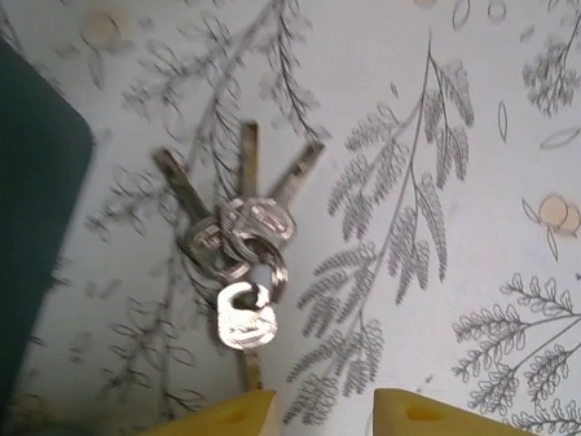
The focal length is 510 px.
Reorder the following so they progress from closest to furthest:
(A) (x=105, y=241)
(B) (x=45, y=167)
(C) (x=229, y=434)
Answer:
1. (C) (x=229, y=434)
2. (B) (x=45, y=167)
3. (A) (x=105, y=241)

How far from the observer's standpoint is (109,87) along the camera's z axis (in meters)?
0.130

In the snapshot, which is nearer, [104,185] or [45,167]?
[45,167]

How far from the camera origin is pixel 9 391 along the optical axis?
11.6 cm

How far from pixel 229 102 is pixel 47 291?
0.212 feet

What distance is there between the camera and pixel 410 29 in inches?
5.58

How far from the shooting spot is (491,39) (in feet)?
0.473

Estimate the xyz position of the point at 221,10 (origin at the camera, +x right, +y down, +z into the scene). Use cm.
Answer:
(-1.8, -5.5, 13.6)

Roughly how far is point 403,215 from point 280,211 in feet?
0.109

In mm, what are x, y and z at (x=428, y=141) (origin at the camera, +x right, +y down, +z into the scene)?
(39, -21, 139)

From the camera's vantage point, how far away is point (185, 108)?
0.433 feet

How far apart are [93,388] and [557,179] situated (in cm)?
13.6

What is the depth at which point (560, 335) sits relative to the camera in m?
0.137

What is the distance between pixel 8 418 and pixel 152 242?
0.052 metres

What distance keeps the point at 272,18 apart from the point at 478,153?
2.67 inches

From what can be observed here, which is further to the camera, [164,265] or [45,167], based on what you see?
[164,265]

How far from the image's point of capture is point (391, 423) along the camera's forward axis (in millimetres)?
80

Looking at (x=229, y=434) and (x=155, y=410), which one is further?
(x=155, y=410)

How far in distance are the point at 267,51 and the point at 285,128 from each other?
22mm

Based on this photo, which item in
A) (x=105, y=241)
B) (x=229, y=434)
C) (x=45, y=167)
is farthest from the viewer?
(x=105, y=241)

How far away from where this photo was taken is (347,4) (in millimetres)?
140

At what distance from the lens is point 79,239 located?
0.126m

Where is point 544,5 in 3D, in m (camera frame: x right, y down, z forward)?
(0.076, -0.064, 0.148)
